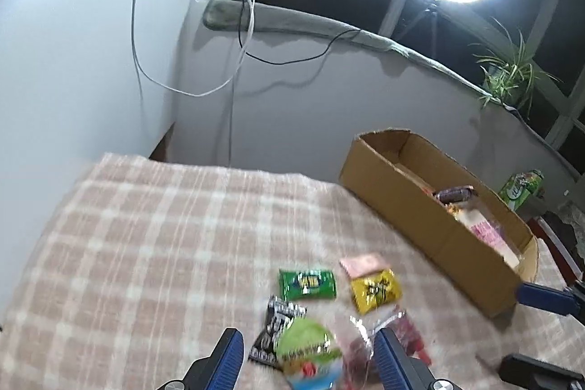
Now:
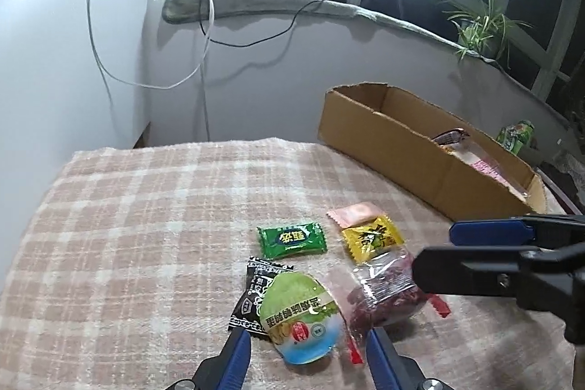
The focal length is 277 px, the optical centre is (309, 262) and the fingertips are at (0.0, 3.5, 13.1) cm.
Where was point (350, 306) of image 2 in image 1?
[351, 351]
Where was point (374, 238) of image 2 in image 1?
[377, 291]
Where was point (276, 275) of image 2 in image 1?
[292, 317]
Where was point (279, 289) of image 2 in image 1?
[295, 332]
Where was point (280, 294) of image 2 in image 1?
[296, 336]
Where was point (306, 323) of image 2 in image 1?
[314, 363]
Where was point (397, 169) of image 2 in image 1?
[406, 223]
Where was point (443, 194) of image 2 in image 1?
[444, 252]
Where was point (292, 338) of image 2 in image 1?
[302, 373]
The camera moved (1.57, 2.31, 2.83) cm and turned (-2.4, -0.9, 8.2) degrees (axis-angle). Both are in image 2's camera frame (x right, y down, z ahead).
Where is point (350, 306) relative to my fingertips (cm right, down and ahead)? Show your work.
Match in image 1: (351, 351)
Lens distortion: too large to triangulate
Estimated depth ≈ 13.9 cm
Right of the camera = (x - centre x) · depth / focal length = (350 - 309) · 13.9 / 277 = 2.1 cm
Down from the camera = (y - centre y) · depth / focal length = (306 - 262) · 13.9 / 277 = 2.2 cm
Offset = (right, down, depth) - fingertips = (2.1, 2.2, 13.9) - (0.0, 3.5, 13.1) = (2.1, -1.3, 0.8) cm
Would closing now pinch that exact spot? maybe
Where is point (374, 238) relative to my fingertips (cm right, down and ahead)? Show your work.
Match in image 1: (377, 291)
Lens distortion: small
Corrected for the turn = (377, 291) rotated by (2.4, 0.9, -8.2) degrees = (384, 269)
Parallax in y = 269 - 238 = 31 px
Pixels from centre = 269 - 262 = 7 px
Depth = (focal length · move down - pixels from centre · move ahead) / parallax = (277 · 2.31 - 7 · 2.83) / 31 = (639.87 - 19.81) / 31 = 620.06 / 31 = 20.0 cm
Right of the camera = (x - centre x) · depth / focal length = (374 - 309) · 20.0 / 277 = 4.7 cm
Down from the camera = (y - centre y) · depth / focal length = (238 - 262) · 20.0 / 277 = -1.7 cm
Offset = (right, down, depth) - fingertips = (4.7, -1.7, 20.0) - (0.0, 3.5, 13.1) = (4.7, -5.2, 6.9) cm
Would closing now pinch that exact spot? no
